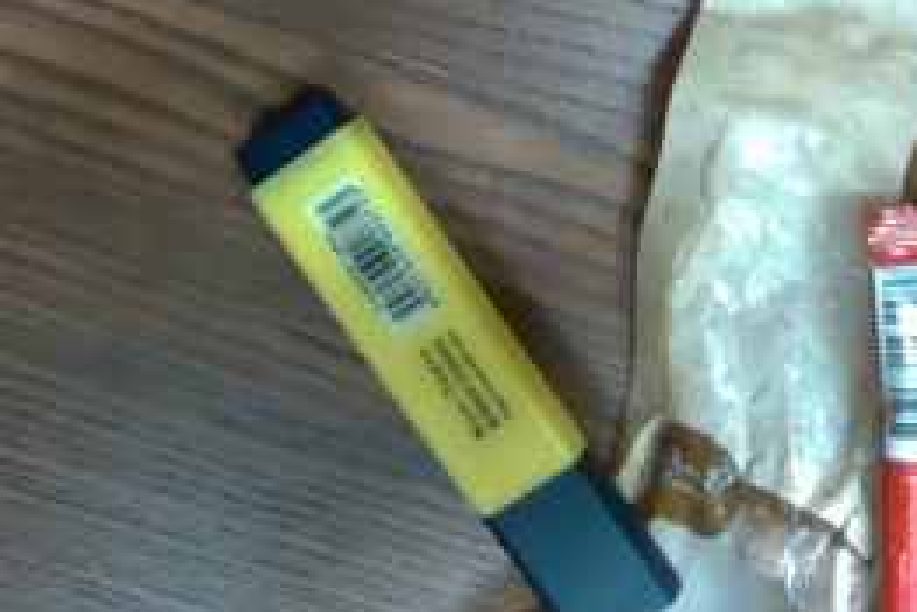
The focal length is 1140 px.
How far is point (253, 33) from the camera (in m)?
0.213
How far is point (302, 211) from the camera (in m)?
0.204
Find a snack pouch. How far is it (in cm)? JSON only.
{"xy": [890, 82], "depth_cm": 20.2}
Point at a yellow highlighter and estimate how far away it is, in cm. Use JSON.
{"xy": [337, 204], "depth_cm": 20.4}
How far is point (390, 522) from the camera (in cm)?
23.4
